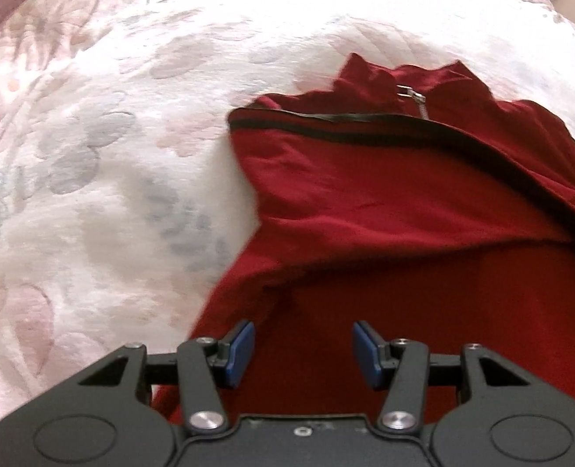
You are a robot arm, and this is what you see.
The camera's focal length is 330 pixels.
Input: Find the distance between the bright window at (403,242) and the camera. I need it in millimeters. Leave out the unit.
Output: Bright window not found.
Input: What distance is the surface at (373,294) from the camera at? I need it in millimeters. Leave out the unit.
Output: 158
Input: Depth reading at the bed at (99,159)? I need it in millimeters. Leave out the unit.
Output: 260
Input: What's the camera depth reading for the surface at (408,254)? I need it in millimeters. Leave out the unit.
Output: 160
